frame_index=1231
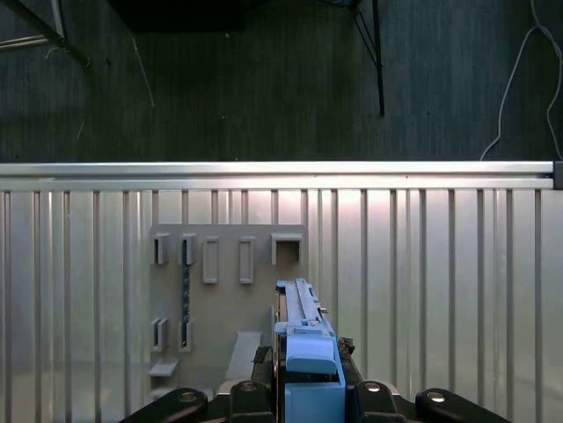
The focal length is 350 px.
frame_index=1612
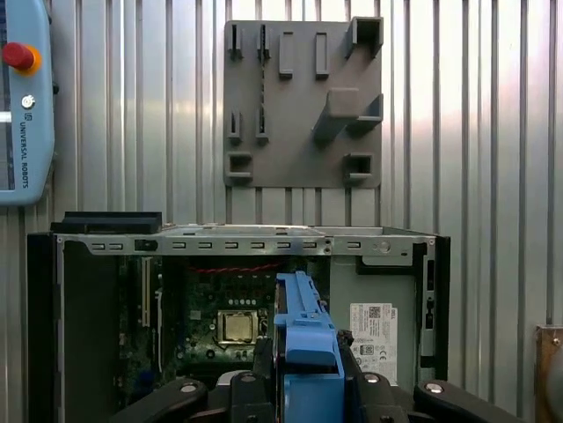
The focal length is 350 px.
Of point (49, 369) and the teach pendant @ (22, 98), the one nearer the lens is point (49, 369).
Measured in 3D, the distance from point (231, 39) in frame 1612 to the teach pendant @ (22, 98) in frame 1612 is 26.3 cm.
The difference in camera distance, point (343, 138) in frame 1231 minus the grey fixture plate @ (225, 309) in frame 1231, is 83.8 cm.
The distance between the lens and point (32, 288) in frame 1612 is 29.0 cm.
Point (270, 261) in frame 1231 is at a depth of 45.3 cm.
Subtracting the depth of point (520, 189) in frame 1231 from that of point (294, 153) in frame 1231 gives 81.8 cm.
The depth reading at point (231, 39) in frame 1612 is 43.1 cm.
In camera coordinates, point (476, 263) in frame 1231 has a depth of 46.7 cm.
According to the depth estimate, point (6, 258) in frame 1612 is 46.0 cm from the camera.
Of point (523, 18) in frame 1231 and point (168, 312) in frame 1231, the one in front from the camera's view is point (168, 312) in frame 1231.
